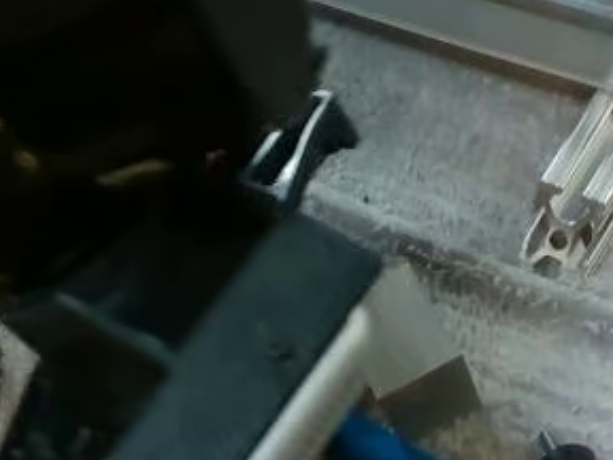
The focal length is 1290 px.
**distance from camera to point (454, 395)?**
Approximately 412 mm

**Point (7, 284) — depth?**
Approximately 294 mm

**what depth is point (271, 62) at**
Approximately 262 mm

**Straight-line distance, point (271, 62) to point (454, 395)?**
Approximately 181 mm

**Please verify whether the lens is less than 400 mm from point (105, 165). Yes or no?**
Yes

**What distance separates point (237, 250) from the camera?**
Approximately 285 mm

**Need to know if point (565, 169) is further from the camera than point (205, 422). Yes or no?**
Yes

